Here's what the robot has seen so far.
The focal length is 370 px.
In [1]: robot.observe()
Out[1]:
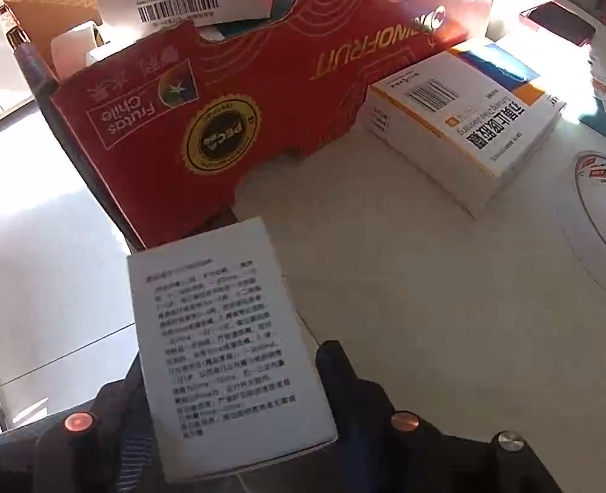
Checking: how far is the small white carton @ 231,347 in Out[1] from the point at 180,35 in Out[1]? Roughly 0.087 metres.
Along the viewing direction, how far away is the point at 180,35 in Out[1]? Roughly 0.088 metres from the viewpoint.
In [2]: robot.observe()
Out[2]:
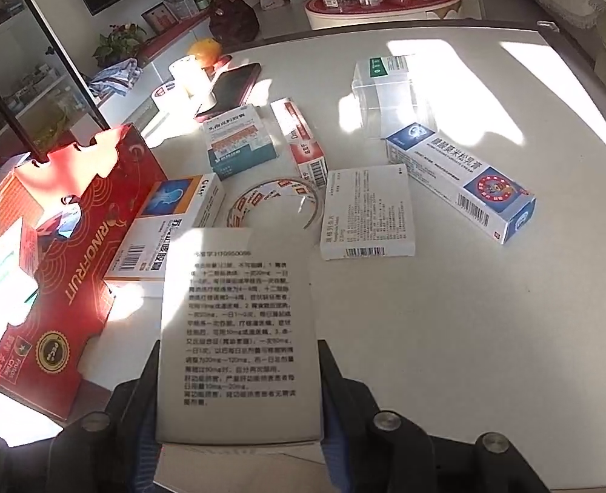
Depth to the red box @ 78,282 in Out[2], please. Roughly 0.265 metres from the viewpoint.
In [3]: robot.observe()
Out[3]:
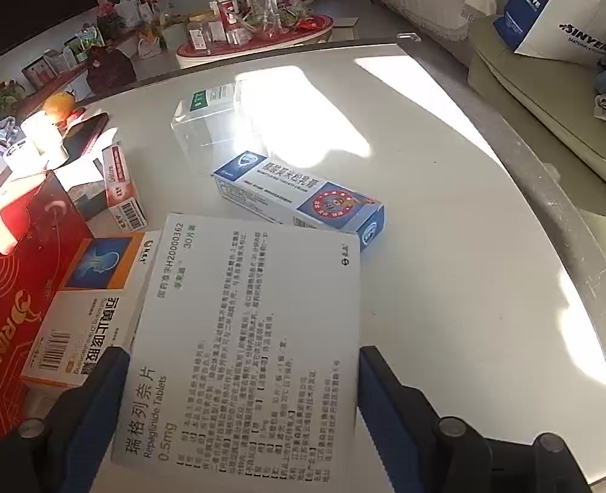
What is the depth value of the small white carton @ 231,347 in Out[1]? Approximately 0.092 metres.
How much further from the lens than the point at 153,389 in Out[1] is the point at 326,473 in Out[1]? Around 0.031 metres, I think.
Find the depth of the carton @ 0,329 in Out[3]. Roughly 0.172 metres from the viewpoint.
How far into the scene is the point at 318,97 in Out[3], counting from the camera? About 0.442 metres.
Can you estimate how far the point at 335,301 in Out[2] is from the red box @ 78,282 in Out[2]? It comes to 0.207 metres.
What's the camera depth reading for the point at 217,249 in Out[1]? Maybe 0.106 metres.
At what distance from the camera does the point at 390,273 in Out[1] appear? The point at 390,273 in Out[1] sits about 0.155 metres away.
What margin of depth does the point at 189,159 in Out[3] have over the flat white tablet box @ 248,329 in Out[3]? Looks like 0.221 metres.
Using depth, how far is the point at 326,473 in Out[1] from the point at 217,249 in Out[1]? Estimated: 0.087 metres.
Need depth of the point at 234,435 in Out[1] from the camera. It's about 0.080 metres away.
